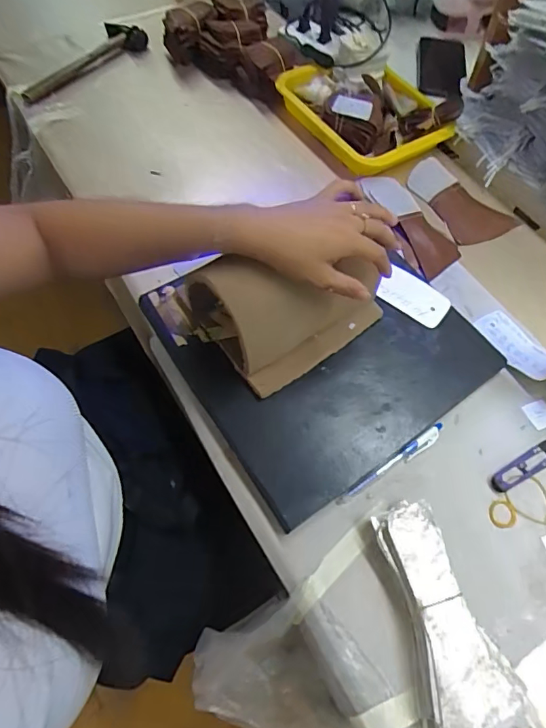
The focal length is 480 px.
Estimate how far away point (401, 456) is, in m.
0.48
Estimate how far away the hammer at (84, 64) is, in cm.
82.2
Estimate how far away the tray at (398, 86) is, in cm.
76.1
